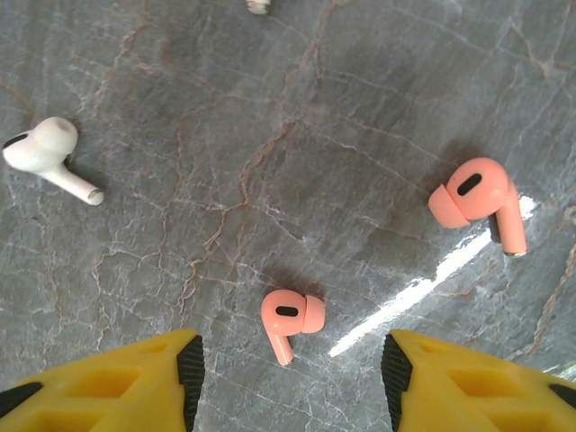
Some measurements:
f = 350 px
<question>what is distance of the white earbud located at (45,153) to the camera
(Unit: millimeters) Just the number.</question>
<answer>113</answer>
<question>Tell me the horizontal and vertical moves to align the end effector with the white earbud located at (45,153). (Unit: millimeters) Just the number. Positive means right and down.</question>
<answer>(-80, -40)</answer>
